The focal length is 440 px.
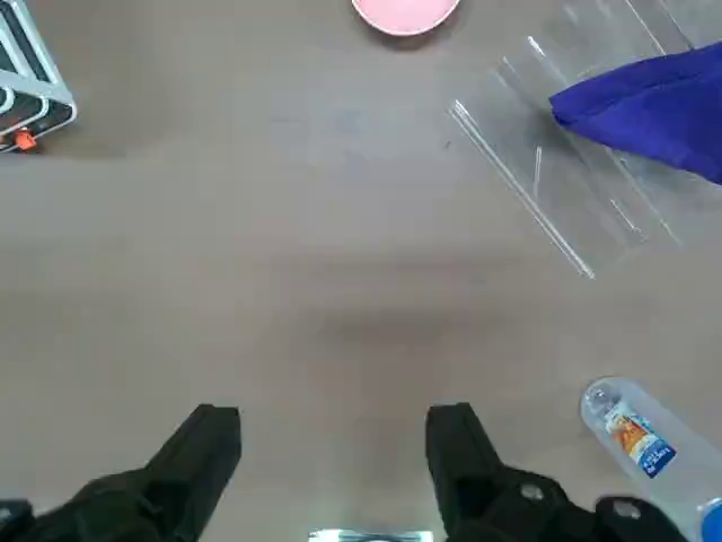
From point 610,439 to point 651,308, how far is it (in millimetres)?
187

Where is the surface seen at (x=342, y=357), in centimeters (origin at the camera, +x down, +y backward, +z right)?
(11.6, -62.3, -3.2)

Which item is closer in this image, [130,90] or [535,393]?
[130,90]

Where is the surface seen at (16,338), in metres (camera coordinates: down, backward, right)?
(0.092, -0.639, -0.515)

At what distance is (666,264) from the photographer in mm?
575

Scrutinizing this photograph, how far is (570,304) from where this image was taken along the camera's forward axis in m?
0.592

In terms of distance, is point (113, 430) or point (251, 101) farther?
point (113, 430)

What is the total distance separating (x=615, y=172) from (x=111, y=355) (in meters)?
0.741

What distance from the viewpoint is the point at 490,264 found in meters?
0.585

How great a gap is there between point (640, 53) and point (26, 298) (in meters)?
0.881

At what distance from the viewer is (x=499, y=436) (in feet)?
2.100

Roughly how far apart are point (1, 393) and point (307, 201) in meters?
0.558

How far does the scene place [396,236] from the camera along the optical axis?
22.93 inches

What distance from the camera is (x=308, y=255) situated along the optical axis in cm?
59.3

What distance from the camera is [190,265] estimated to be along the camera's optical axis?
60.3cm

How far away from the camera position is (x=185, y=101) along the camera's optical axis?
1.823ft

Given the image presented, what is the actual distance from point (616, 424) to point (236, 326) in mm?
514

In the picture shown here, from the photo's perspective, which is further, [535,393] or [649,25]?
[535,393]

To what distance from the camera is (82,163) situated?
579mm

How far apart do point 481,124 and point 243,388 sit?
1.612 feet

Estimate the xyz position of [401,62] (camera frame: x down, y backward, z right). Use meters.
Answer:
(-0.262, -0.535, 0.045)
